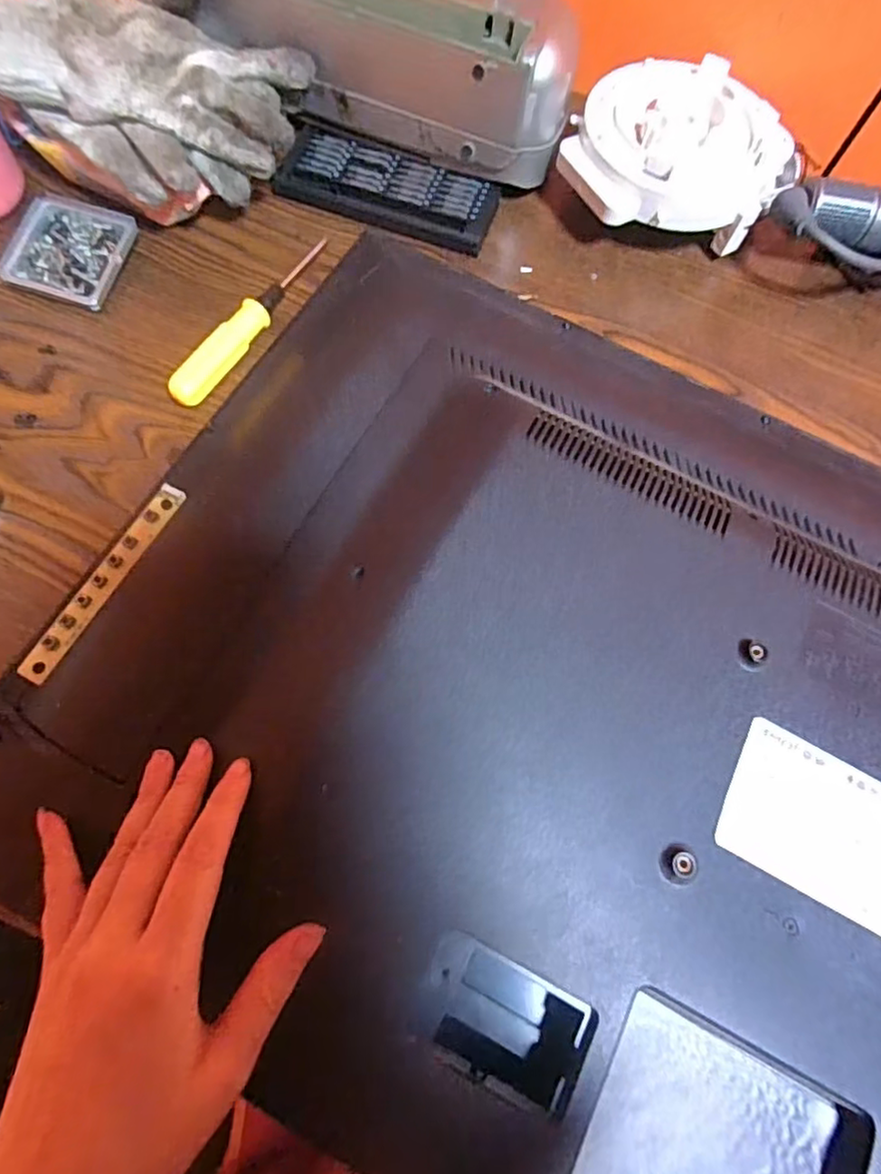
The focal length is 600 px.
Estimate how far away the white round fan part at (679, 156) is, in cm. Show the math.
Opposite edges: (593, 85), (755, 223)
True size parallel to the image plane ≈ 15.1 cm
Size in pixels = √((755 − 593)² + (223 − 85)²) = 213 px
Distance = focal length × true size / size in pixels = 600 × 15.1 / 213 = 42.5 cm
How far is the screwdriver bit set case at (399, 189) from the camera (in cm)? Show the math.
Opposite edges: (286, 157), (491, 223)
True size parallel to the image plane ≈ 15.6 cm
Size in pixels = √((491 − 286)² + (223 − 157)²) = 215 px
Distance = focal length × true size / size in pixels = 600 × 15.6 / 215 = 43.5 cm
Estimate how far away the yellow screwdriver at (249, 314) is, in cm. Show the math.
Opposite edges: (325, 239), (174, 402)
True size parallel to the image plane ≈ 14.3 cm
Size in pixels = √((325 − 174)² + (402 − 239)²) = 222 px
Distance = focal length × true size / size in pixels = 600 × 14.3 / 222 = 38.6 cm
